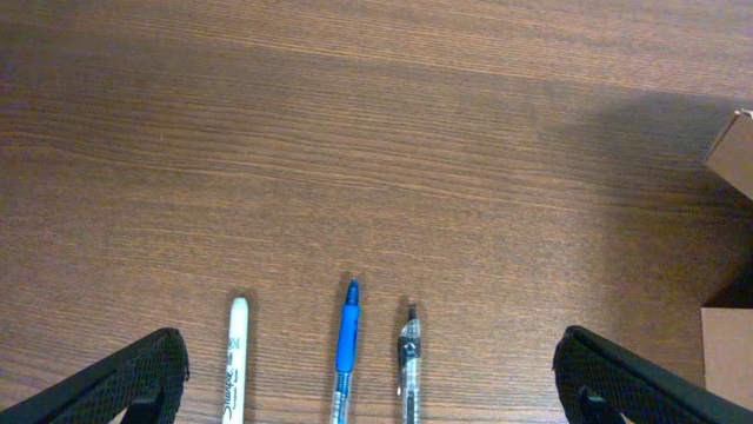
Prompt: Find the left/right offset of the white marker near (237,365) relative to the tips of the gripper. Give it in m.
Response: Close to 0.086m left.

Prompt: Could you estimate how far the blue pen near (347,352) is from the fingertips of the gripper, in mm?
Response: 153mm in a straight line.

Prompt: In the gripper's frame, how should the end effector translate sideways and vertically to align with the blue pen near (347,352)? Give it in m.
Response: Shift 0.018m left and 0.111m down.

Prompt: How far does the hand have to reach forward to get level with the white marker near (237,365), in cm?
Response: Estimated 9.9cm.

